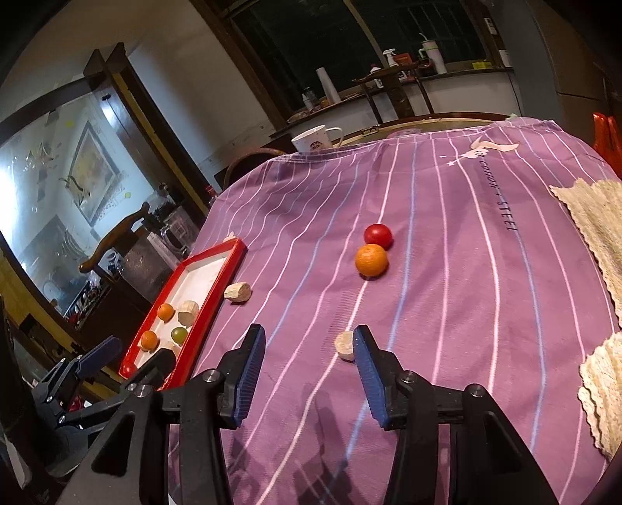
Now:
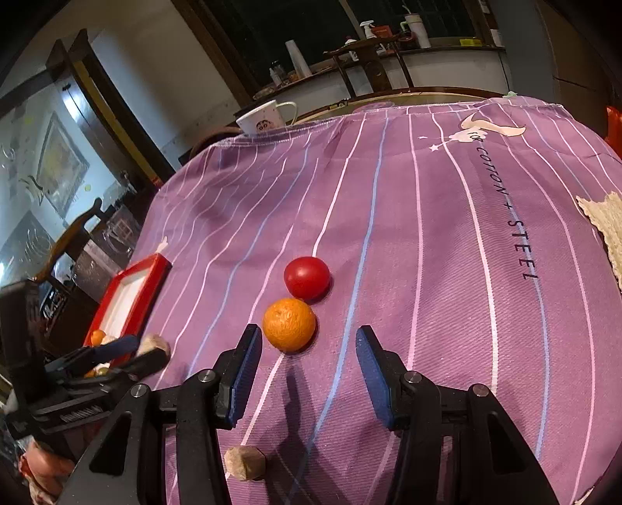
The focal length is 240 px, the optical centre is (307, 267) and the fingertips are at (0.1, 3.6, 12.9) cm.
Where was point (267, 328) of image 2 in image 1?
[361, 259]
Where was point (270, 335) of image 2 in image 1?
[362, 263]
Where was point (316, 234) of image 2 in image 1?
[377, 217]
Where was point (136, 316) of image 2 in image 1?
[221, 283]
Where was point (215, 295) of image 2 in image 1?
[303, 259]
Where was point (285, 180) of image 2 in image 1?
[343, 187]
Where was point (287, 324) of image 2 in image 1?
[374, 254]
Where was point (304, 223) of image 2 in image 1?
[368, 211]
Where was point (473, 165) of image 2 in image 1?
[476, 172]
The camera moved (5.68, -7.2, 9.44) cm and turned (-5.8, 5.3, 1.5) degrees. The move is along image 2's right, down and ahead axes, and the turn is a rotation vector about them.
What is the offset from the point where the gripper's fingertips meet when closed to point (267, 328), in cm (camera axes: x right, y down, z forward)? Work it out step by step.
Same point in image 1: (361, 259)
Lens distortion: small
With the camera's turn undone = (361, 259) rotated by (5.8, -5.3, -1.5) degrees = (338, 234)
Shift in y = 234 − 328 = -94 px
Pixels from centre = 234 − 267 = -33 px
Depth = (focal length × move down − pixels from centre × move ahead) / shift = (240 × (-7.2) − (-33) × 9.44) / (-94) = (-1728 − (-311.52)) / (-94) = -1416.48 / (-94) = 15.1 cm
Right of the camera ≈ -2.6 cm
Down from the camera ≈ 4.0 cm
Offset = (right, down, depth) − fingertips = (-2.6, 4.0, 15.1) − (0.1, 3.6, 12.9) = (-2.7, 0.4, 2.2) cm
Is that point where the fingertips would close? no
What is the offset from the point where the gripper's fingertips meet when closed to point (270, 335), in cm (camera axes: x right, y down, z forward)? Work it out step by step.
Same point in image 1: (362, 263)
Lens distortion: small
With the camera's turn undone = (362, 263) rotated by (5.8, -5.3, -1.5) degrees = (339, 238)
Shift in y = 238 − 335 = -97 px
Pixels from centre = 238 − 267 = -29 px
Depth = (focal length × move down − pixels from centre × move ahead) / shift = (240 × (-7.2) − (-29) × 9.44) / (-97) = (-1728 − (-273.76)) / (-97) = -1454.24 / (-97) = 15.0 cm
Right of the camera ≈ -2.4 cm
Down from the camera ≈ 4.5 cm
Offset = (right, down, depth) − fingertips = (-2.4, 4.5, 15.0) − (0.1, 3.6, 12.9) = (-2.5, 0.9, 2.1) cm
Is that point where the fingertips would close? no
